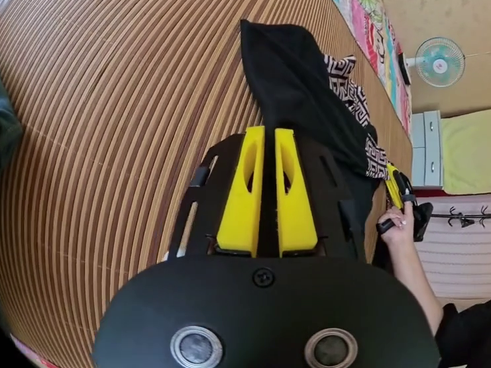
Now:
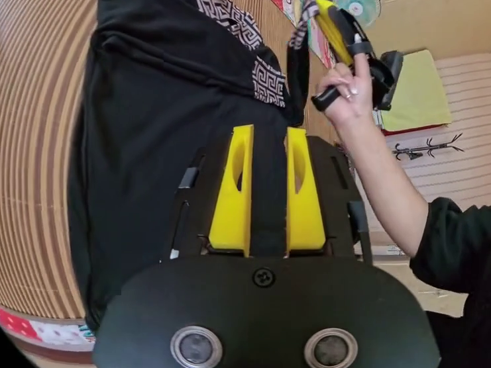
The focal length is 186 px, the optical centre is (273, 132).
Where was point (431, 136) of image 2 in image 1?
[486, 203]
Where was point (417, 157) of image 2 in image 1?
[469, 225]
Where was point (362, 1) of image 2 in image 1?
[446, 58]
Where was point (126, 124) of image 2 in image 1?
hidden
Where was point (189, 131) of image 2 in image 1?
hidden
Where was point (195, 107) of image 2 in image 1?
hidden
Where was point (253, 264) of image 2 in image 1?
on the gripper
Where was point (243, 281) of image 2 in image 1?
on the gripper
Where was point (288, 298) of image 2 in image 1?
on the gripper
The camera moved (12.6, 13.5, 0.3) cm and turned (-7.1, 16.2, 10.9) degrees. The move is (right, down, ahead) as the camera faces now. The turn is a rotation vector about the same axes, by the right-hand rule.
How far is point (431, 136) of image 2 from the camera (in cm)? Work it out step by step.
In image 1: (486, 203)
Lens distortion: too large to triangulate
Depth by eye ≈ 182.1 cm
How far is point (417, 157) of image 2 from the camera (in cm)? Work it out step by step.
In image 1: (469, 225)
Lens distortion: too large to triangulate
Depth by eye ≈ 183.2 cm
